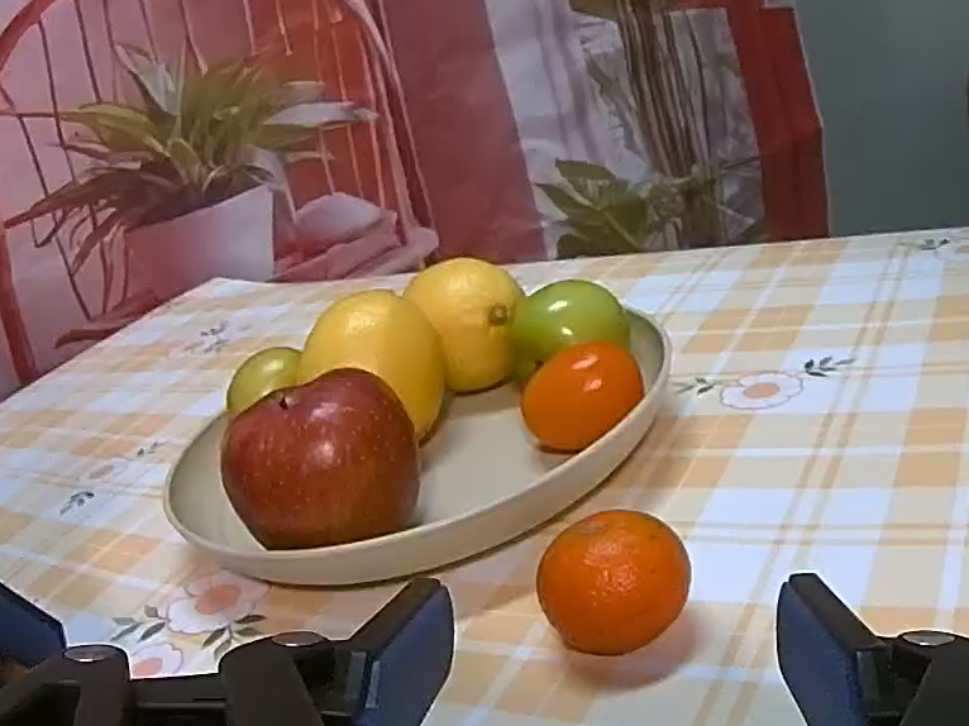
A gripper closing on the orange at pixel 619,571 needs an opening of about 4 centimetres.
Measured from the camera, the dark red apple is 26 centimetres away.
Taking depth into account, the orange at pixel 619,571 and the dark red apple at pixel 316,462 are 9 centimetres apart.
